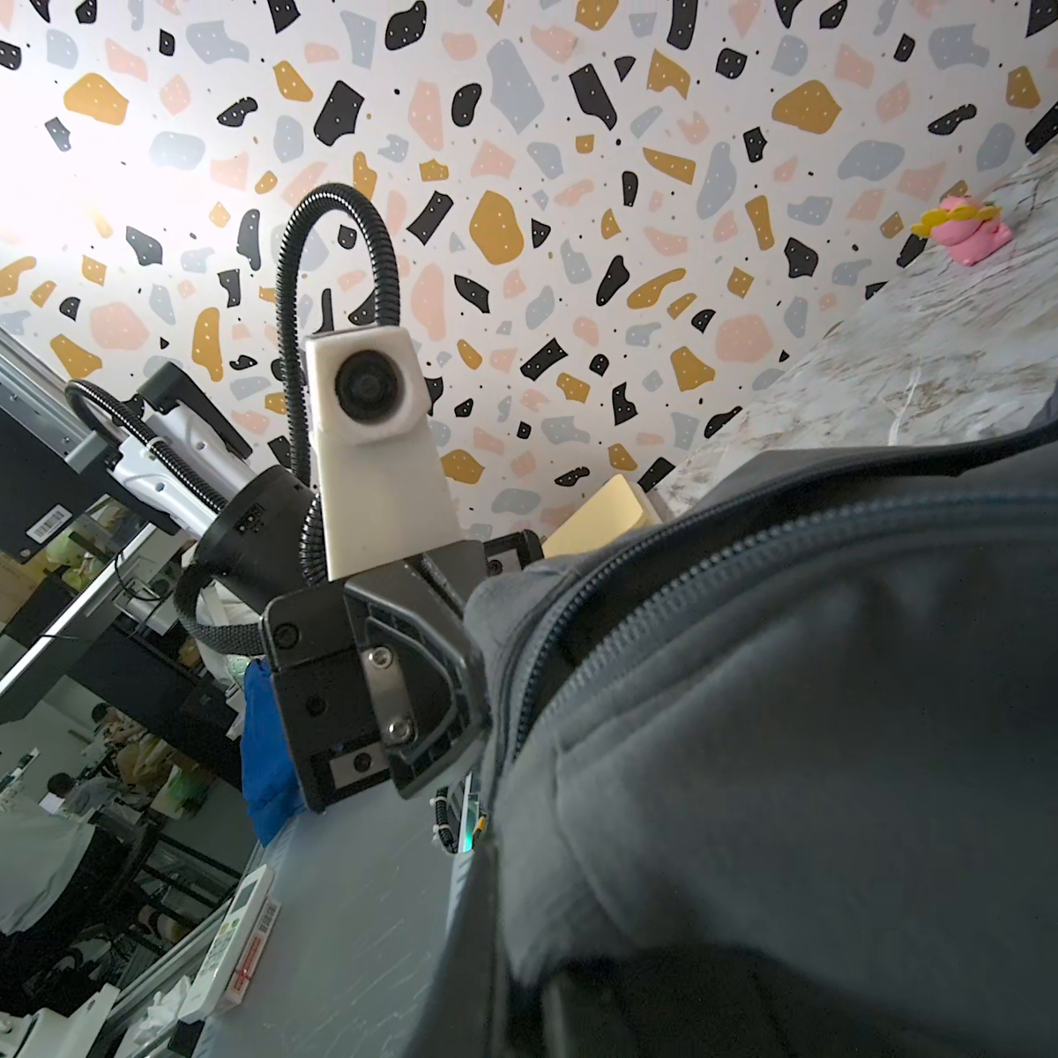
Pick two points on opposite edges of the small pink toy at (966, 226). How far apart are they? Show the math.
Actual span ≈ 5.8 cm
Edge pixels: (939, 209), (998, 248)
Span in the image = √((998 − 939)² + (248 − 209)²) = 71 px
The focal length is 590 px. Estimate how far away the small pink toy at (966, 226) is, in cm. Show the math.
Distance from the camera = focal length × actual span ÷ span in the image = 590 × 5.8 ÷ 71 = 48.2 cm
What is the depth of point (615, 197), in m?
0.618
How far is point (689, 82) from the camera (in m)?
0.579
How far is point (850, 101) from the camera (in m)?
0.578
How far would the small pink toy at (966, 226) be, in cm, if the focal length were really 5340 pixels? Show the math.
Distance from the camera = focal length × actual span ÷ span in the image = 5340 × 5.8 ÷ 71 = 436.2 cm
